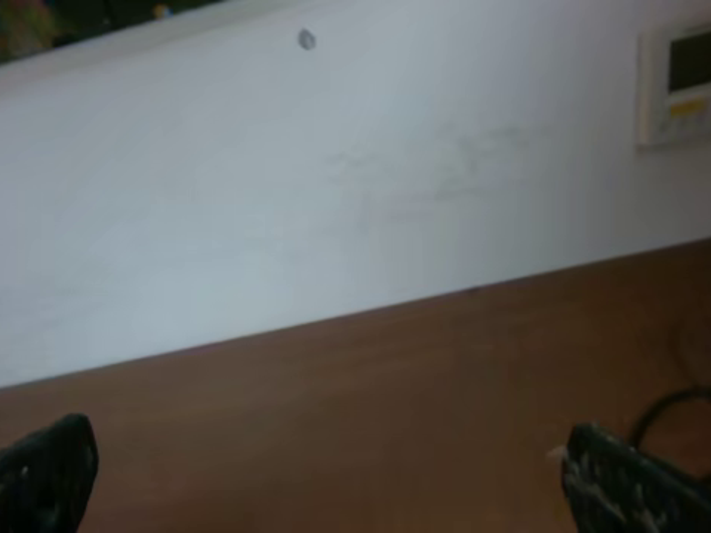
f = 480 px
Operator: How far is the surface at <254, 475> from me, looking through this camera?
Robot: 43 cm
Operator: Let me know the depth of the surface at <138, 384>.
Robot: 60 cm
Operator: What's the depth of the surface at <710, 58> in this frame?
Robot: 52 cm
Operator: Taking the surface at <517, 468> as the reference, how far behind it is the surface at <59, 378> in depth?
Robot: 27 cm
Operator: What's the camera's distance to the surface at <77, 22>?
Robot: 51 cm
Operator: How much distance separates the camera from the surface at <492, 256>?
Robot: 62 cm
